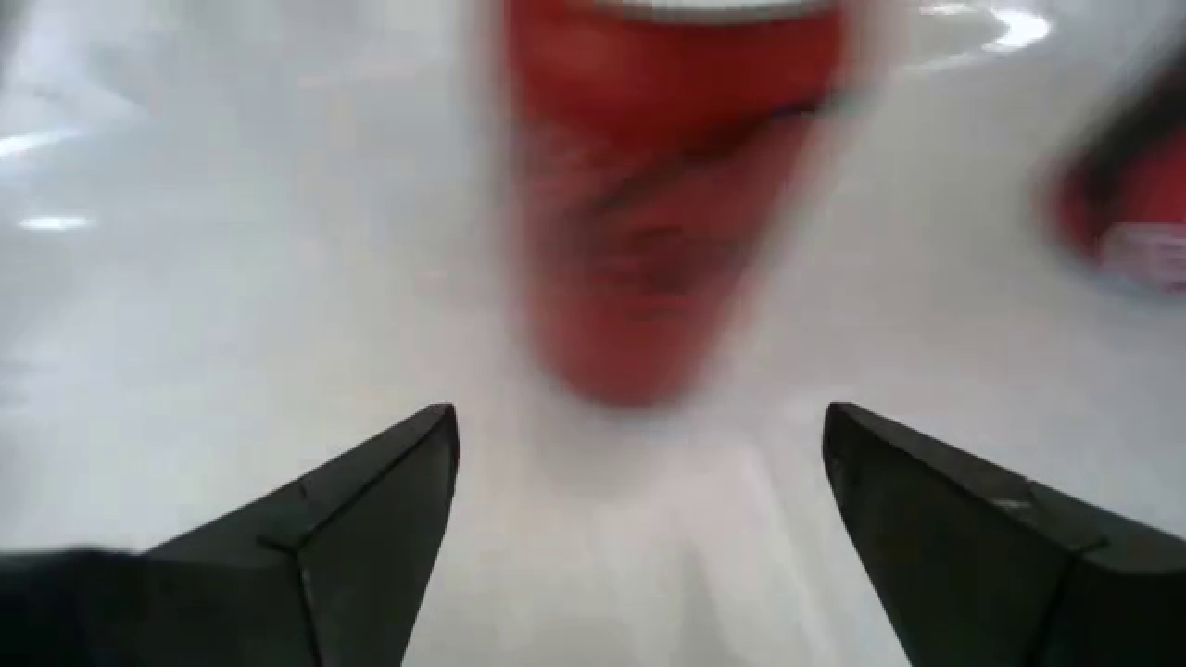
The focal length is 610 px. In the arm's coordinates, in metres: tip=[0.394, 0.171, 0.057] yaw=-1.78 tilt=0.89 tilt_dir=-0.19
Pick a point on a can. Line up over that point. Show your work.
Can: at (1122, 186)
Going straight down, the gripper lands at: (633, 519)
Gap right in the image ≈ 0.162 m
Gap up in the image ≈ 0.102 m
Image right, in the arm's axes = (cos(yaw), sin(yaw)) = (cos(-1.78), sin(-1.78)) = (-0.208, -0.978)
Image up, in the arm's axes = (-sin(yaw), cos(yaw)) = (0.978, -0.208)
Move = gap right * image right + gap up * image up = 0.162 * (-0.208, -0.978) + 0.102 * (0.978, -0.208) = (0.066, -0.180) m
Goal = tip + move = (0.394, 0.171) + (0.066, -0.180) = (0.460, -0.009) m
Distance to move = sqrt(0.066^2 + (-0.180)^2) = 0.192 m
Already lined up (within 0.02 m)? 0.192 >= 0.02, so no
